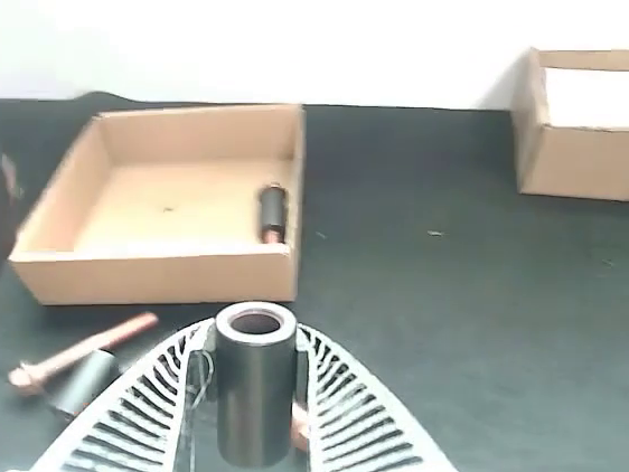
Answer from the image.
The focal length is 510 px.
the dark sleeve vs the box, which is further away The box
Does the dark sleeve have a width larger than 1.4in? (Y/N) N
